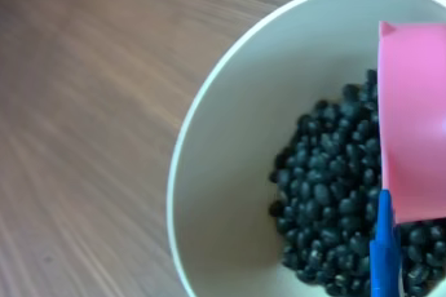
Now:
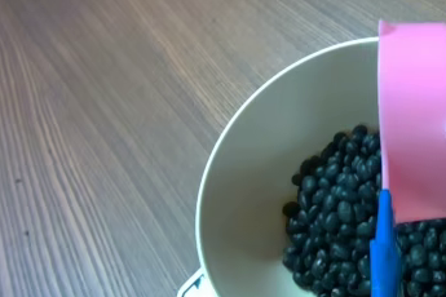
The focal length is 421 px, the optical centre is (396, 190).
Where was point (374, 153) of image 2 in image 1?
[339, 125]
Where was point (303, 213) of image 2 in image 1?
[288, 209]
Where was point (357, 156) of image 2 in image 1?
[323, 134]
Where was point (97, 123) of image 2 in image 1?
[96, 184]
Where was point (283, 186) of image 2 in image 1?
[262, 186]
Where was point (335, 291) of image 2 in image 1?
[339, 277]
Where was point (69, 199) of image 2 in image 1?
[93, 263]
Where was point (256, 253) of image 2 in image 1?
[250, 263]
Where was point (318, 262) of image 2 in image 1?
[314, 253]
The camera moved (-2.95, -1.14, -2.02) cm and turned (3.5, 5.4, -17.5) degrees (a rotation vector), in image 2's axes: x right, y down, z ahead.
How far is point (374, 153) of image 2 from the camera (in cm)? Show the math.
Match in image 1: (339, 125)
Lens distortion: small
Corrected for the turn = (339, 125) rotated by (-3.5, -5.4, 17.5) degrees = (318, 130)
Disparity in x = 318 − 374 = -56 px
Pixels from centre = 318 − 396 = -78 px
Depth = (focal length × move right − pixels from centre × move ahead) ÷ disparity = (421 × (-2.95) − (-78) × (-2.02)) ÷ (-56) = (-1241.95 − 157.56) ÷ (-56) = -1399.51 ÷ (-56) = 25.0 cm
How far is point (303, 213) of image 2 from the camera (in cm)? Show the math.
Match in image 1: (288, 209)
Lens distortion: small
Corrected for the turn = (288, 209) rotated by (-3.5, -5.4, 17.5) degrees = (240, 195)
Disparity in x = 240 − 303 = -63 px
Pixels from centre = 240 − 396 = -156 px
Depth = (focal length × move right − pixels from centre × move ahead) ÷ disparity = (421 × (-2.95) − (-156) × (-2.02)) ÷ (-63) = (-1241.95 − 315.12) ÷ (-63) = -1557.07 ÷ (-63) = 24.7 cm
